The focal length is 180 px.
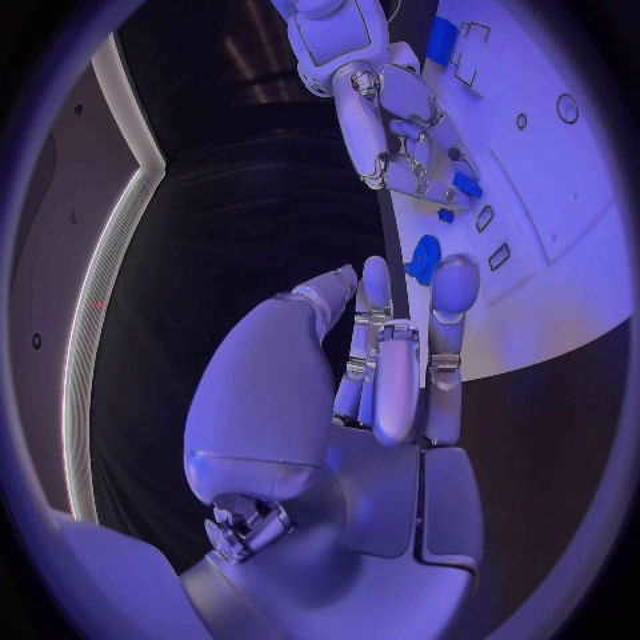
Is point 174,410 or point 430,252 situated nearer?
point 430,252

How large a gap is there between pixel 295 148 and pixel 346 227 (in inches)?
22.99

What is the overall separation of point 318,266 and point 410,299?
494 millimetres

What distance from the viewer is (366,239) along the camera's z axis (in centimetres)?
77.9

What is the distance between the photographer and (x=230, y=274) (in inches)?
28.99

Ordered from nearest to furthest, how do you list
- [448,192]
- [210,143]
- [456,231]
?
[448,192]
[456,231]
[210,143]

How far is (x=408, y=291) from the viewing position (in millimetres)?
314

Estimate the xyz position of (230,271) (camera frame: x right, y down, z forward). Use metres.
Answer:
(-0.417, -0.175, 0.739)

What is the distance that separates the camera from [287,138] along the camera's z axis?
0.946 metres

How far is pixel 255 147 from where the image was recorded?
0.933m

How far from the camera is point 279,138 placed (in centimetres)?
94.8

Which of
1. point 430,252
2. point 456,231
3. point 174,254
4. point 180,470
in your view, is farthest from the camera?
point 174,254

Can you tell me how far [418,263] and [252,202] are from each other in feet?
2.879

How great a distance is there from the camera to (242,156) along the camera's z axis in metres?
0.916

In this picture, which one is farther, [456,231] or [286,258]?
[286,258]

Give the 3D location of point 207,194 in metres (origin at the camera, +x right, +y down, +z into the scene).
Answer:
(-0.695, -0.607, 0.858)

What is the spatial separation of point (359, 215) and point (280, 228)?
376mm

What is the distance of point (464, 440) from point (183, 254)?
3.810ft

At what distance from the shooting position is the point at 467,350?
0.158 metres

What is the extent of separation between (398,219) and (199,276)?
846 mm

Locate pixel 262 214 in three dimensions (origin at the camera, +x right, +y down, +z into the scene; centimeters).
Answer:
(-30.0, -41.8, 80.5)

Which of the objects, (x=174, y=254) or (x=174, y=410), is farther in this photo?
(x=174, y=254)

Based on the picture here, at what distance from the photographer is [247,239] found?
30.47 inches
